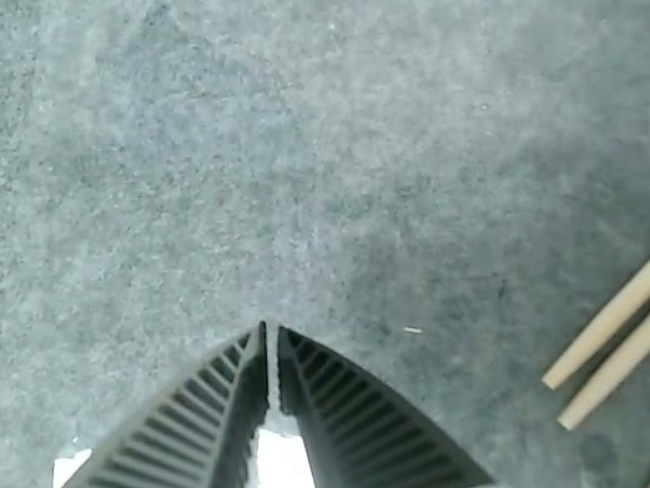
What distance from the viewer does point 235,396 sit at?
0.329 ft

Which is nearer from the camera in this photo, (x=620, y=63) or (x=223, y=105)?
(x=620, y=63)

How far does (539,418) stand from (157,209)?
0.126 m

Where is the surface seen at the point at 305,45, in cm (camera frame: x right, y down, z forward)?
(-0.6, -6.1, 17.3)

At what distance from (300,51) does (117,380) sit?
11.7 cm

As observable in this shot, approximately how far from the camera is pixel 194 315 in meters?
0.172

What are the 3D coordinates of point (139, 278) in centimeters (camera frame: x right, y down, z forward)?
(-5.9, 1.1, 17.8)

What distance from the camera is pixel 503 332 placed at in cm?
15.1

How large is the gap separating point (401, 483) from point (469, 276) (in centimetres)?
8.3

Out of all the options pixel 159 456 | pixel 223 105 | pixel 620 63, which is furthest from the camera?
pixel 223 105

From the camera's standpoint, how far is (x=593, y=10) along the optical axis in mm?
154

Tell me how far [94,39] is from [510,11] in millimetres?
134

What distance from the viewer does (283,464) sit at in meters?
0.160

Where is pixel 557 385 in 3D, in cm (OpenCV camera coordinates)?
(5.9, 3.6, 14.6)

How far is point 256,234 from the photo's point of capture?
0.170 meters

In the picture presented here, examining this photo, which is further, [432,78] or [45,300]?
[45,300]

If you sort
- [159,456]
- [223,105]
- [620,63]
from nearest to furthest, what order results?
1. [159,456]
2. [620,63]
3. [223,105]

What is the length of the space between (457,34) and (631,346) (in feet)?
0.312

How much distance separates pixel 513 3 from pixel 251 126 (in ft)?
0.271

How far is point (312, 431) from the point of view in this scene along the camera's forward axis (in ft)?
0.320

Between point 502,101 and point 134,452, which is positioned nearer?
point 134,452

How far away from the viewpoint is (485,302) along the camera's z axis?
0.500 ft

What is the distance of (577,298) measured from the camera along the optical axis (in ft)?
0.483
